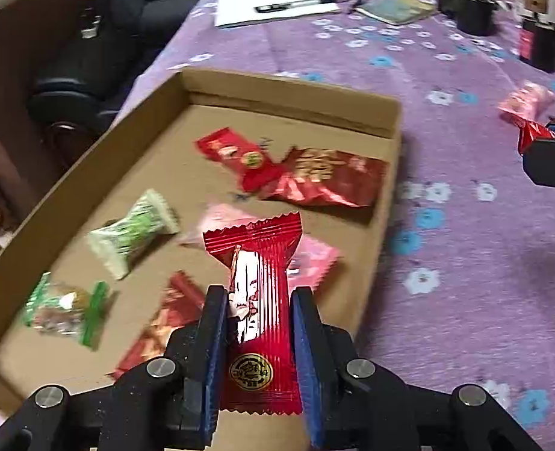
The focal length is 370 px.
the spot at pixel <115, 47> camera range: 47.2 inches.
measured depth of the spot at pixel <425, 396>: 3.0 inches.
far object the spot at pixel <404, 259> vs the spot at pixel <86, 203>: The spot at pixel <86, 203>.
